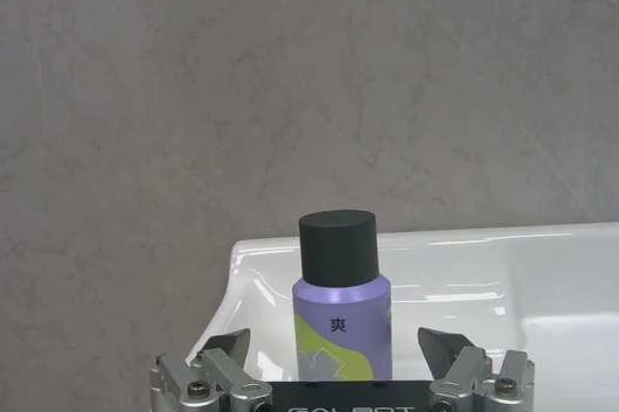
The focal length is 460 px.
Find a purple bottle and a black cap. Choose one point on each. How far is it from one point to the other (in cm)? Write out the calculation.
Purple bottle: at (342, 294), depth ≈ 18.9 cm
Black cap: at (338, 238), depth ≈ 18.5 cm
Difference in the image plane ≈ 2.3 cm
Depth difference = 18.9 - 18.5 = 0.4 cm
Straight-line distance = sqrt(difference in the image plane^2 + depth difference^2) = sqrt(2.3^2 + 0.4^2) = 2.3 cm
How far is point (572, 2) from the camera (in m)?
0.33
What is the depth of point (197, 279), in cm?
40.0
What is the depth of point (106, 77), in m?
0.36
